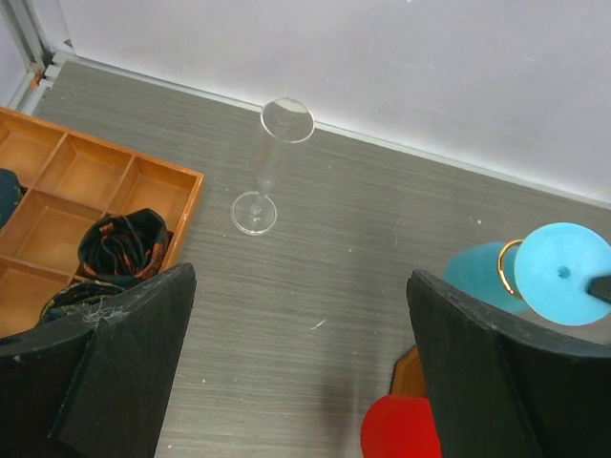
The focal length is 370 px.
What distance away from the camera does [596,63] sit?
1.684 feet

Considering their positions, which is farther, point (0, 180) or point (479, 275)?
point (0, 180)

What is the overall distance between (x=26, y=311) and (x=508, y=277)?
48.1cm

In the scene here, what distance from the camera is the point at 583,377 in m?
0.056

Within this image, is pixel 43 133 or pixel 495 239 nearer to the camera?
pixel 43 133

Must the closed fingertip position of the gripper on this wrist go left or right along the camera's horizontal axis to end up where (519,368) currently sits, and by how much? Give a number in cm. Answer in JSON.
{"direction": "right", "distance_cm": 4.4}

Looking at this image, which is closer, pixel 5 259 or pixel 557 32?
pixel 5 259

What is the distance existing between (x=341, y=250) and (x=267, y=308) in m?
0.142

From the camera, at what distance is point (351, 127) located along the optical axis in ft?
2.158

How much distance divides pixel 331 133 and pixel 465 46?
0.775ft

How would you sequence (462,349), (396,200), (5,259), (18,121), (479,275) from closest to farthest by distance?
(462,349), (479,275), (5,259), (18,121), (396,200)

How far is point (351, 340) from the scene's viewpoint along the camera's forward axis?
1.666ft

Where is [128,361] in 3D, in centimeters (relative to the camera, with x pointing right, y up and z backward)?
(-4.5, -3.3, -9.5)

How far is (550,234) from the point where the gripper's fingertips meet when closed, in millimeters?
225

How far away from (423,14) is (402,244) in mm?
321

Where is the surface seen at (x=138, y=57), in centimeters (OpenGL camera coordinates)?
(-25.6, 26.5, -56.8)

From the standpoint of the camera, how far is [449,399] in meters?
0.107

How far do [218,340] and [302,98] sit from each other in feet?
1.307

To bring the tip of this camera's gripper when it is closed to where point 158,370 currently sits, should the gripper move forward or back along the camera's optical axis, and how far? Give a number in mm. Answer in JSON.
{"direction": "back", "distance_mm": 35}

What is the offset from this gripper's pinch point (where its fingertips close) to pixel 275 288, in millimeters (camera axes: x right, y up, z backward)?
(-39, -61, -357)

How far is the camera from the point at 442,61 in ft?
1.741

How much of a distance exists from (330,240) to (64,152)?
371 mm

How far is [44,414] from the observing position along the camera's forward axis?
0.065 m

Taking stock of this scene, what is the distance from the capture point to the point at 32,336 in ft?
0.252

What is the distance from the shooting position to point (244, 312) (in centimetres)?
48.3

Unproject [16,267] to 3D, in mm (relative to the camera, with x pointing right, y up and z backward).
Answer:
(-315, -40, -403)

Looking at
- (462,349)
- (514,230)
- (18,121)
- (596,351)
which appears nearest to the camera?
(596,351)
